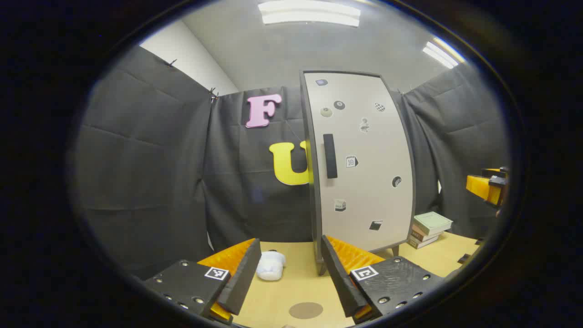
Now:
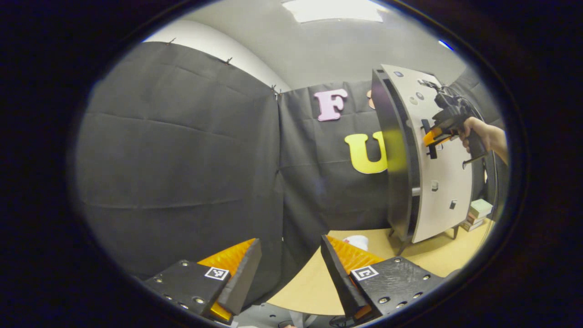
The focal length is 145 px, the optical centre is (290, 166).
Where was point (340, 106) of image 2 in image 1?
[271, 113]
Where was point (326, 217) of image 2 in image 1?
[249, 228]
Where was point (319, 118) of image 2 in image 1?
[247, 125]
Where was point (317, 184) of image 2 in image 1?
[238, 194]
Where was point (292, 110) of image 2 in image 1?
[222, 116]
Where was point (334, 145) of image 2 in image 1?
[258, 154]
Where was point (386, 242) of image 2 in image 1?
[310, 257]
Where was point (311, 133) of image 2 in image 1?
[236, 140]
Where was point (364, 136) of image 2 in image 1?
[290, 145]
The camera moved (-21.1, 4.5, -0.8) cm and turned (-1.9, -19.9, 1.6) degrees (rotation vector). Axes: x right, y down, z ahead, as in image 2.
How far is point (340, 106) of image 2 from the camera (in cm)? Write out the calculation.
Same point in image 1: (271, 113)
Lens distortion: too large to triangulate
Depth ≈ 107.7 cm
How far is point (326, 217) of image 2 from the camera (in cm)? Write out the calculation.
Same point in image 1: (249, 228)
Lens distortion: too large to triangulate
Depth ≈ 99.6 cm
